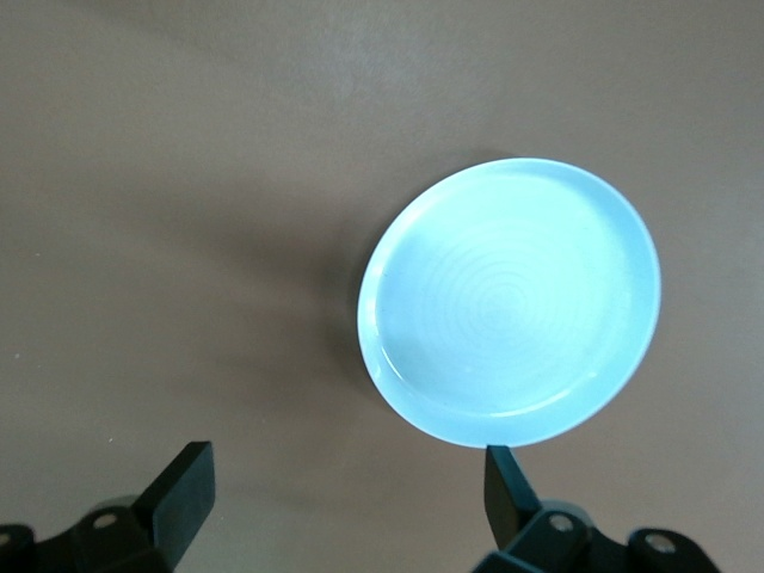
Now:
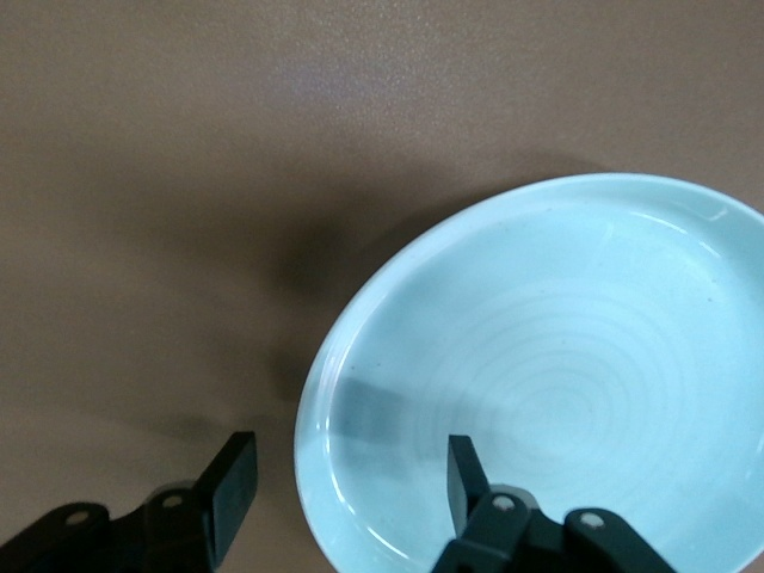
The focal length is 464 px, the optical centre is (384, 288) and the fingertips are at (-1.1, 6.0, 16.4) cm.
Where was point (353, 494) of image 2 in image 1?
[391, 362]
